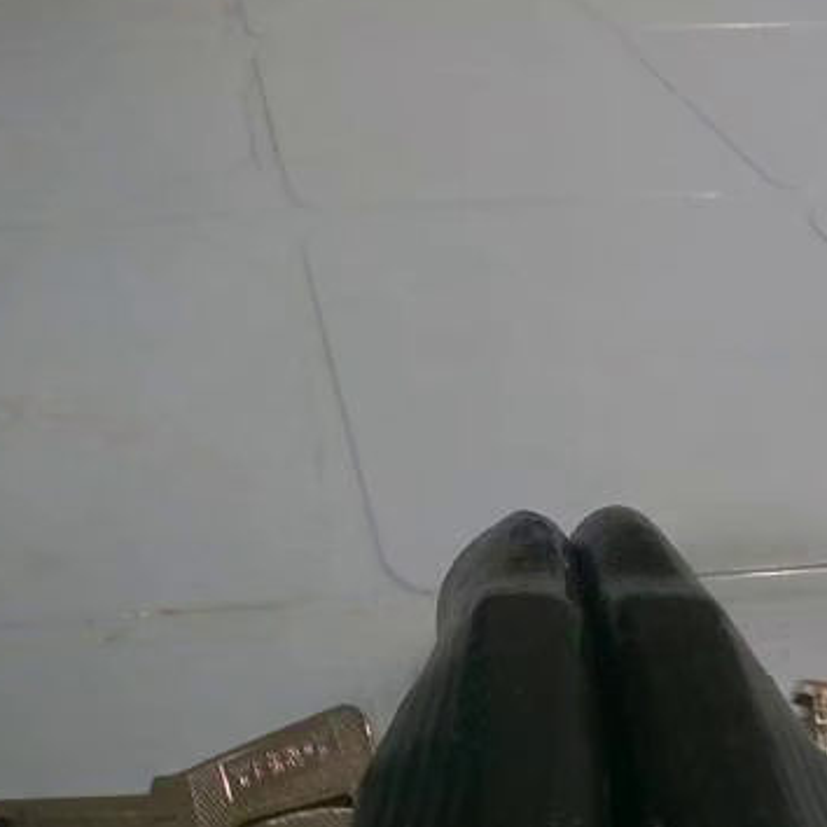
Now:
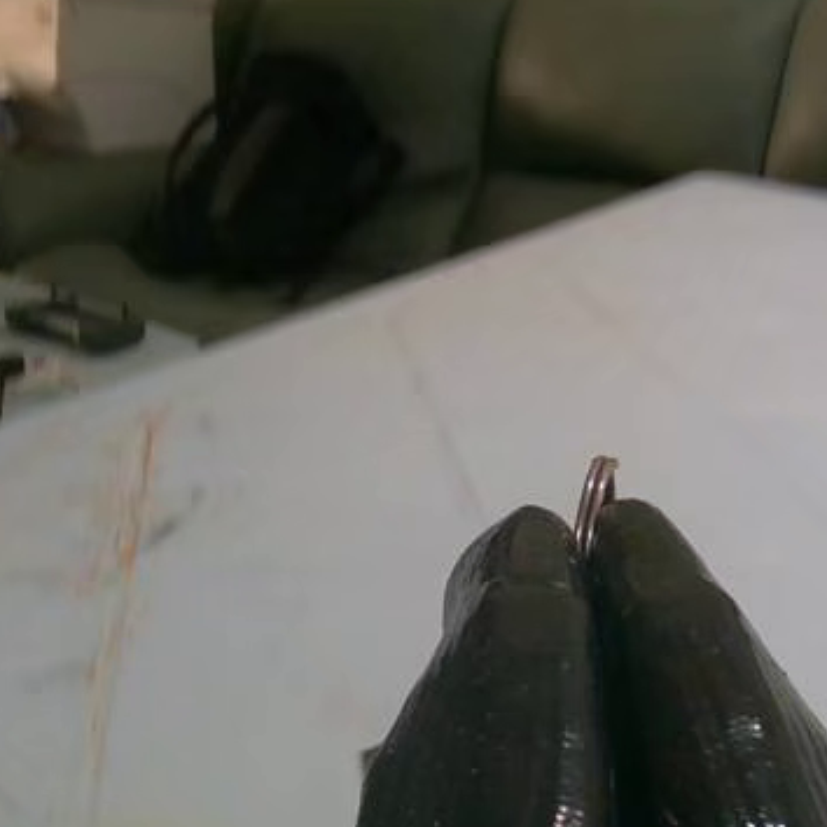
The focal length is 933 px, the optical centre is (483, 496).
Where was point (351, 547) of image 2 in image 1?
[90, 202]
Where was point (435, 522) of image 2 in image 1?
[216, 168]
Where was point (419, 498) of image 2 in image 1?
[201, 141]
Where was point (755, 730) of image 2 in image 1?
on the gripper
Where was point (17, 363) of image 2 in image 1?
out of view
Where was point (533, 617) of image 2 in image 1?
on the gripper
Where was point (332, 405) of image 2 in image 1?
[114, 37]
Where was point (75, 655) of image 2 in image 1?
out of view
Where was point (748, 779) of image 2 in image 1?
on the gripper
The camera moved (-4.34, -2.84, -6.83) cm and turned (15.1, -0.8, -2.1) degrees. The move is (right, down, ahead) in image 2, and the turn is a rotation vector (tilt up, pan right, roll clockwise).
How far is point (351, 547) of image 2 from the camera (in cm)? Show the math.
Same point in image 1: (90, 202)
Lens distortion: small
Corrected for the turn = (90, 202) rotated by (-15.1, 0.8, 2.1) degrees = (129, 445)
Parallax in x = 129 − 351 = -222 px
Pixels from centre = 129 − 483 = -354 px
Depth = (focal length × move right − pixels from centre × move ahead) / parallax = (933 × (-4.34) − (-354) × (-6.83)) / (-222) = (-4049.22 − 2417.82) / (-222) = -6467.04 / (-222) = 29.1 cm
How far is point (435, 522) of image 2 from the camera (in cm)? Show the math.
Same point in image 1: (216, 168)
Lens distortion: small
Corrected for the turn = (216, 168) rotated by (-15.1, 0.8, 2.1) degrees = (251, 418)
Parallax in x = 251 − 435 = -184 px
Pixels from centre = 251 − 483 = -232 px
Depth = (focal length × move right − pixels from centre × move ahead) / parallax = (933 × (-4.34) − (-232) × (-6.83)) / (-184) = (-4049.22 − 1584.56) / (-184) = -5633.78 / (-184) = 30.6 cm
